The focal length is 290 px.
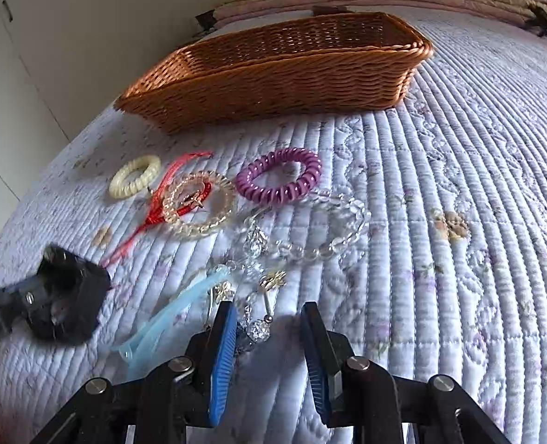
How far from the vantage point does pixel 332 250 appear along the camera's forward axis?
0.463 ft

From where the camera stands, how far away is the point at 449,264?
0.386 feet

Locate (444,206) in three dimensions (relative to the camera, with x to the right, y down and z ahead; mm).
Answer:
(96, -10, 140)

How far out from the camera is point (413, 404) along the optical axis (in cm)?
5.9

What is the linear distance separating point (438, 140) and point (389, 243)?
4.18 inches

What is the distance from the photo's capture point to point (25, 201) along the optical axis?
31.3 cm

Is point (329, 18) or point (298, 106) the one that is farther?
point (329, 18)

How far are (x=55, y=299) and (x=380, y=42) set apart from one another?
0.389 m

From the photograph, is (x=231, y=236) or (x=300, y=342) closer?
(x=300, y=342)

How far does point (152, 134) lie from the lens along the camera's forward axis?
298mm

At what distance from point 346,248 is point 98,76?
1482 millimetres

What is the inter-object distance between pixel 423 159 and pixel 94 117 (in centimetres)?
141.1

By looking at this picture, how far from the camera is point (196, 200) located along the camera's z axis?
0.622 feet

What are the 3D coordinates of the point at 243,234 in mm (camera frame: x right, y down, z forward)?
(-17, 7, 164)

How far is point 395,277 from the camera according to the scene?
0.122 meters

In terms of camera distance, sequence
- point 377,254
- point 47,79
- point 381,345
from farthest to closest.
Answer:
point 47,79
point 377,254
point 381,345

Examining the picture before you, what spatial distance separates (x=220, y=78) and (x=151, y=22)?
1733mm

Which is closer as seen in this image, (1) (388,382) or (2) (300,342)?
(1) (388,382)

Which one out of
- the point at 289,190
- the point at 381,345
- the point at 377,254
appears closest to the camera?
the point at 381,345

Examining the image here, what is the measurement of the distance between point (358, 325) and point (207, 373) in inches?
2.70

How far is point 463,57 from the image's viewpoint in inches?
11.83

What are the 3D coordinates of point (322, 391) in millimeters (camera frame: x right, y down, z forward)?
(14, 49, 71)

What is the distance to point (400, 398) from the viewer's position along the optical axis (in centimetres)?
6.1
